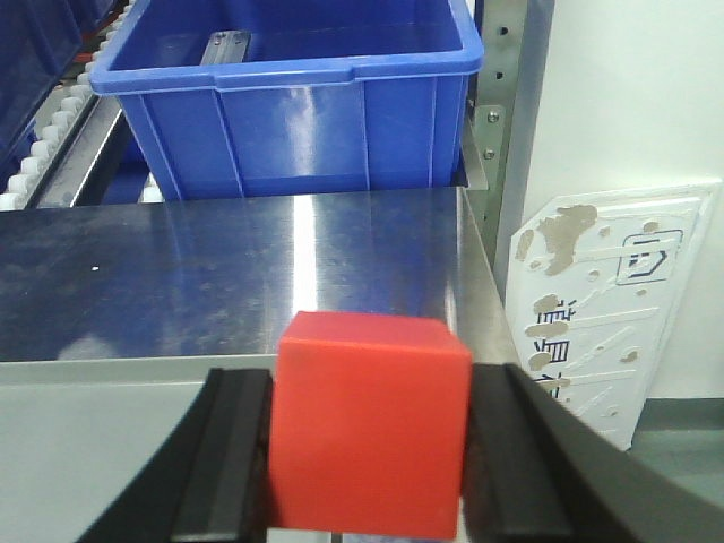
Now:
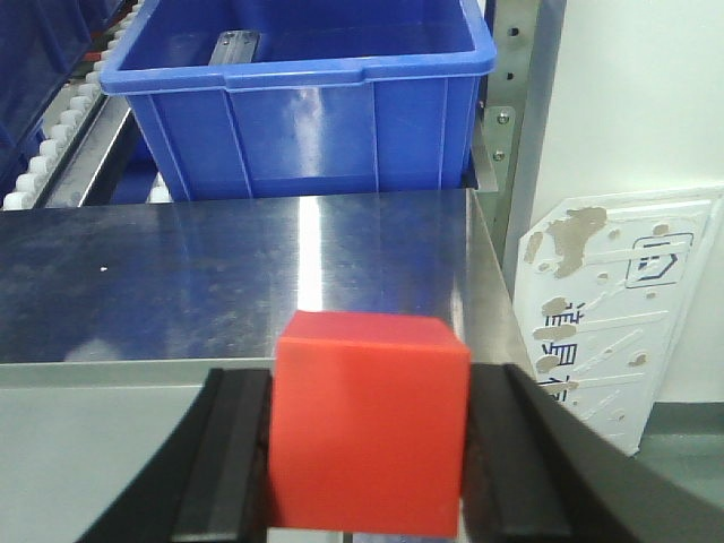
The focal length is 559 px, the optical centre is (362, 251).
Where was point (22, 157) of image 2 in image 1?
[13, 158]
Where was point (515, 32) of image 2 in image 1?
[504, 31]
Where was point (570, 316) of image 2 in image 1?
[562, 313]
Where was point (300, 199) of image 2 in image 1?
[292, 198]
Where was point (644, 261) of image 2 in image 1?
[634, 258]
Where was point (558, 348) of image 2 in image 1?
[550, 346]
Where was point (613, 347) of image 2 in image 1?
[605, 344]
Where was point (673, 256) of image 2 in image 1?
[663, 253]
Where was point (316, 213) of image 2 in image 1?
[309, 212]
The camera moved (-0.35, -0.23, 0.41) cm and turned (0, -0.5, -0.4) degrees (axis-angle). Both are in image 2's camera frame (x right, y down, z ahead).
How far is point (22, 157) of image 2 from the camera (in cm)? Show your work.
Match in image 1: (13, 158)
Lens distortion: small
With the camera's turn undone = (13, 158) rotated by (0, 0.5, 0.4) degrees = (20, 156)
Shift in x = 20 - 22 = -2 px, too small to triangulate
Depth by eye ≈ 74.3 cm
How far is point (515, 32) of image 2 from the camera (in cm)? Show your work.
Match in image 1: (504, 31)
Lens distortion: small
With the camera's turn undone = (504, 31) rotated by (0, 0.5, 0.4) degrees = (511, 32)
Shift in x = 511 - 515 = -4 px, too small to triangulate
Depth by eye ≈ 63.6 cm
